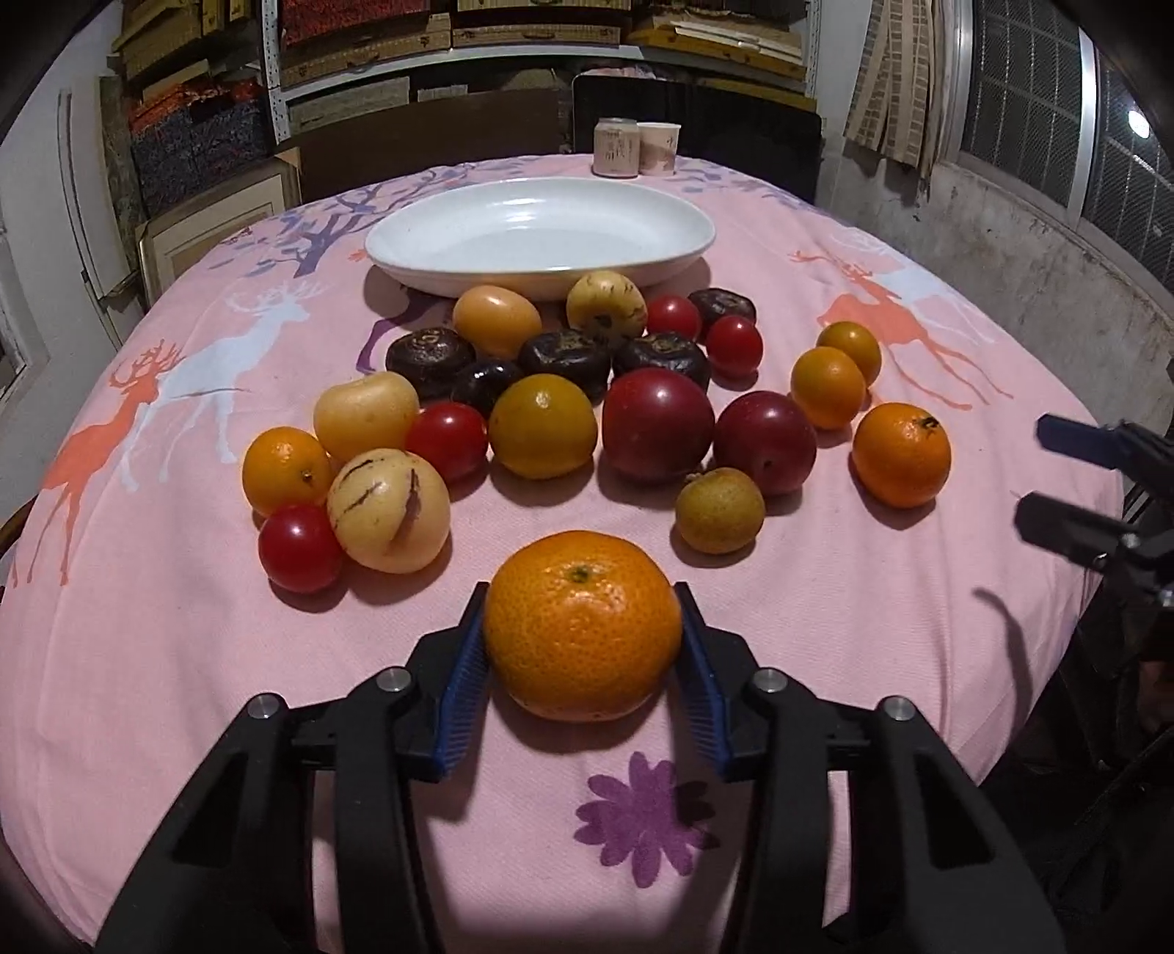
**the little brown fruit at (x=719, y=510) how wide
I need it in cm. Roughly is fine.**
3 cm

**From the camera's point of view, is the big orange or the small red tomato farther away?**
The small red tomato

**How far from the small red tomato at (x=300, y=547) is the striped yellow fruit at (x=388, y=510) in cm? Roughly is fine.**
3 cm

